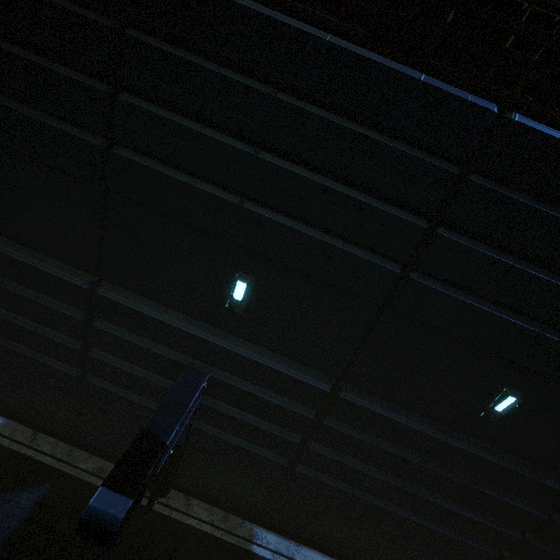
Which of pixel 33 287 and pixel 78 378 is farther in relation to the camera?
pixel 78 378

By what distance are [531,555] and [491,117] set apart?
414 inches

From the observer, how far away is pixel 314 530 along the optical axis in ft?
33.3

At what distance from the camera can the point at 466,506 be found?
829 cm

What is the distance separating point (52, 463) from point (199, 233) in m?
8.40

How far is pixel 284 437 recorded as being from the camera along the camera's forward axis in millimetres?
8576

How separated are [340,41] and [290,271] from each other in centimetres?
386

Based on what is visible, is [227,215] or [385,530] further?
[385,530]

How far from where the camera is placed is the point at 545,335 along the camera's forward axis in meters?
6.22

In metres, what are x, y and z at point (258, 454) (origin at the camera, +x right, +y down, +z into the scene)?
(-0.55, 4.56, 8.99)

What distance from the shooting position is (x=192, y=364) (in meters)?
8.27

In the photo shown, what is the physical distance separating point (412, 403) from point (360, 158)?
539cm

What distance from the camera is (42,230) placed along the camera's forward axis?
7795 millimetres

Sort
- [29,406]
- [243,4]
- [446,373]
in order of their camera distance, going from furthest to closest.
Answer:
[29,406] > [446,373] > [243,4]

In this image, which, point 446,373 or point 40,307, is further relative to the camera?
point 40,307

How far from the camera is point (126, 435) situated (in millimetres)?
10102

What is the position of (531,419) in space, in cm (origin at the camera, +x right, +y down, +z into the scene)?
(536, 298, 721)

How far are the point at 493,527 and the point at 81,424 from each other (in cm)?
1148

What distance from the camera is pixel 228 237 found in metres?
6.72

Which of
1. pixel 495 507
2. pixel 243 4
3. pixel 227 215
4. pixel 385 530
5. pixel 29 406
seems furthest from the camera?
pixel 29 406

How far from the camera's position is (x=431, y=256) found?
19.9ft

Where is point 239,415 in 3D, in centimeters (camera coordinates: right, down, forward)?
(-101, 339, 864)

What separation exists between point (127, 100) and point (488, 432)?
984 cm
